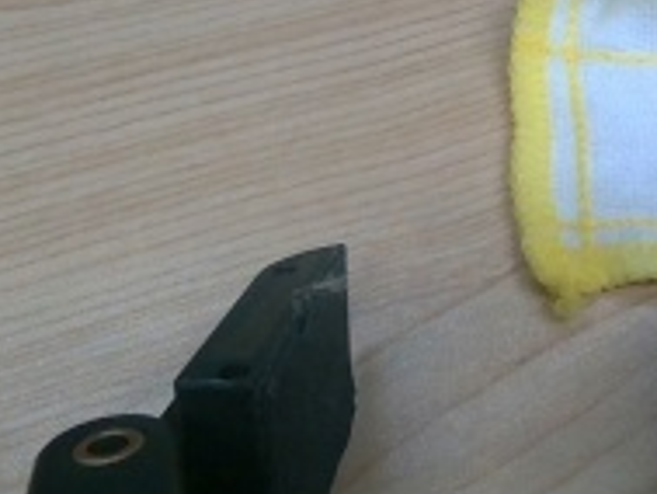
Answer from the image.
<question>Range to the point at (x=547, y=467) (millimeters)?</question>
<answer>Roughly 97 millimetres</answer>
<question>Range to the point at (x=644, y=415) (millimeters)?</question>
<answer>Roughly 98 millimetres</answer>
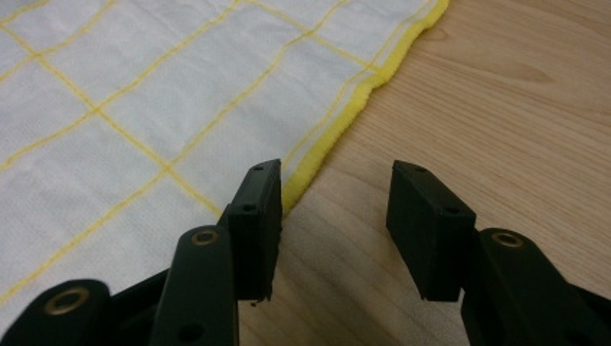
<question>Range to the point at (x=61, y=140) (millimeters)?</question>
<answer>Roughly 127 millimetres</answer>
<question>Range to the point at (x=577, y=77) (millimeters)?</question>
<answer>Roughly 146 millimetres</answer>
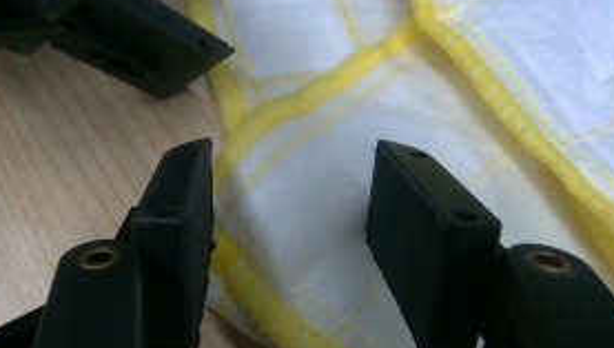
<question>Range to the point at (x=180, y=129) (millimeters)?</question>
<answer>Roughly 130 millimetres</answer>
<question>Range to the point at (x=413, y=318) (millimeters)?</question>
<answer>Roughly 80 millimetres</answer>
